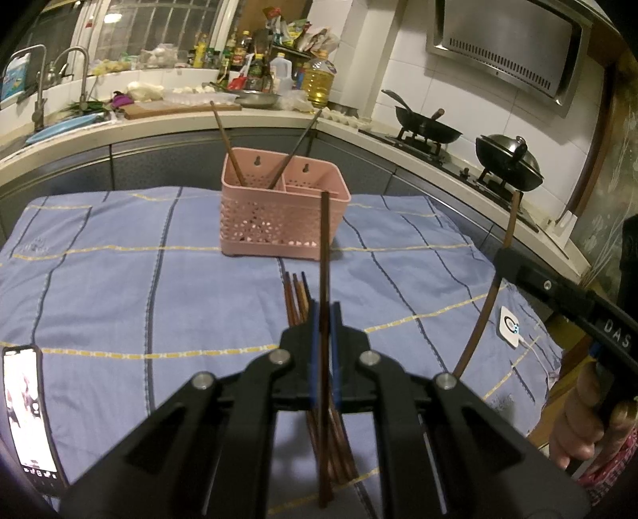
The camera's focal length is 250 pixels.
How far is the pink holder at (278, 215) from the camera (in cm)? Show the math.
True span ≈ 15.5 cm
Opposite edges: (220, 200), (346, 208)
Apparent span = √((346 - 220)² + (208 - 200)²) = 126 px
Distance = focal length × true span / apparent span = 250 × 15.5 / 126 = 30.8 cm
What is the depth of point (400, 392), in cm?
6.1
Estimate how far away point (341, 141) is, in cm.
85.7
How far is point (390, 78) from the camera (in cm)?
108.8
